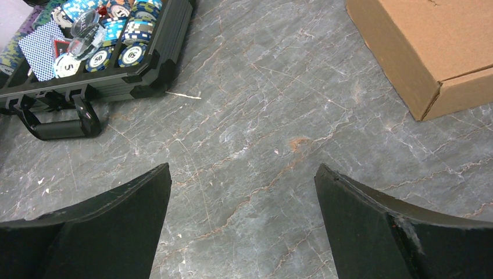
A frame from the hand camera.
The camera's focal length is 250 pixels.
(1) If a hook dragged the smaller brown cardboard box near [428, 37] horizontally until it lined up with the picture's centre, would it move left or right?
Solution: left
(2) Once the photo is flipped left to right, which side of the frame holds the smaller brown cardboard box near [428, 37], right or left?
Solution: left
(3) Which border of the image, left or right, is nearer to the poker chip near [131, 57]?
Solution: left
